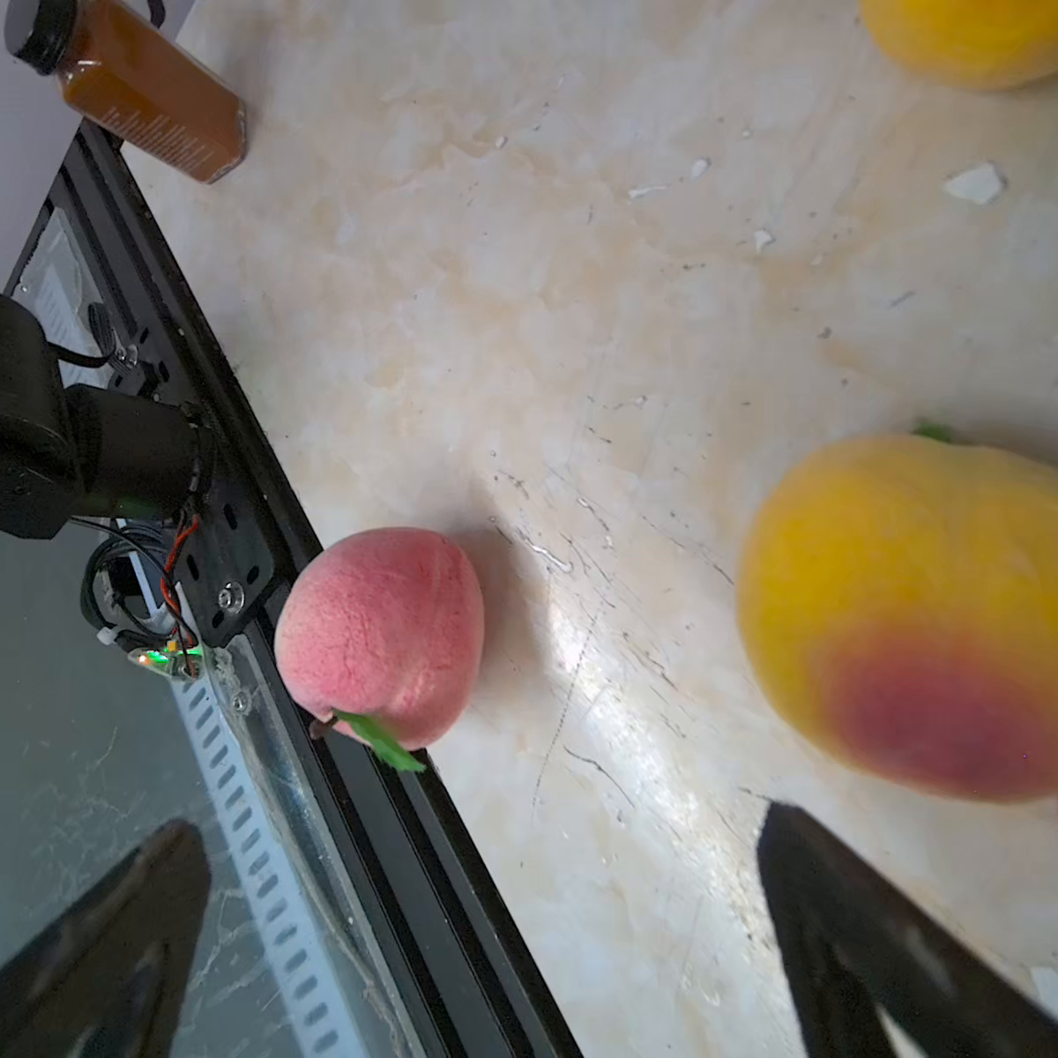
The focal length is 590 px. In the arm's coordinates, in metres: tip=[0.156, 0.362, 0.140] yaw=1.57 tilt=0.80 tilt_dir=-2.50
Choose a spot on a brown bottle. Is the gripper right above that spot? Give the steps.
Brown bottle: at (140, 82)
Going straight down, the gripper lands at: (679, 724)
Gap right in the picture ≈ -0.245 m
Gap up in the picture ≈ 0.287 m
Picture right, in the arm's axes = (cos(yaw), sin(yaw)) = (cos(1.57), sin(1.57)) = (0.001, 1.000)
Picture up, in the arm's axes = (-sin(yaw), cos(yaw)) = (-1.000, 0.001)
Move = gap right × picture right + gap up × picture up = -0.245 × (0.001, 1.000) + 0.287 × (-1.000, 0.001) = (-0.287, -0.245) m
Target = tip + move = (0.156, 0.362) + (-0.287, -0.245) = (-0.131, 0.117) m
Distance to move = √((-0.287)² + (-0.245)²) = 0.377 m
Lined up (within 0.02 m)? 0.377 ≥ 0.02, so no
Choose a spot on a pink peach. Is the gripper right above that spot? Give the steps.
Pink peach: at (383, 637)
Going straight down, the gripper lands at: (679, 724)
Gap right in the picture ≈ -0.076 m
Gap up in the picture ≈ 0.027 m
Picture right, in the arm's axes = (cos(yaw), sin(yaw)) = (cos(1.57), sin(1.57)) = (0.001, 1.000)
Picture up, in the arm's axes = (-sin(yaw), cos(yaw)) = (-1.000, 0.001)
Move = gap right × picture right + gap up × picture up = -0.076 × (0.001, 1.000) + 0.027 × (-1.000, 0.001) = (-0.027, -0.076) m
Target = tip + move = (0.156, 0.362) + (-0.027, -0.076) = (0.129, 0.286) m
Distance to move = √((-0.027)² + (-0.076)²) = 0.081 m
Lined up (within 0.02 m)? 0.081 ≥ 0.02, so no
